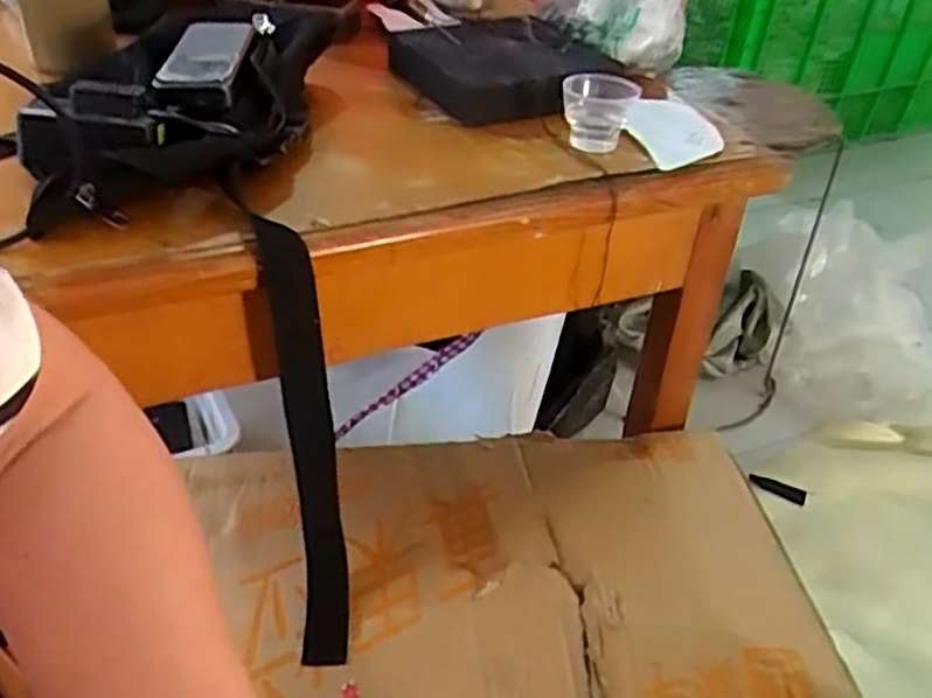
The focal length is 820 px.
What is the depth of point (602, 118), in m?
0.581
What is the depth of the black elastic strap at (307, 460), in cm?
54.2
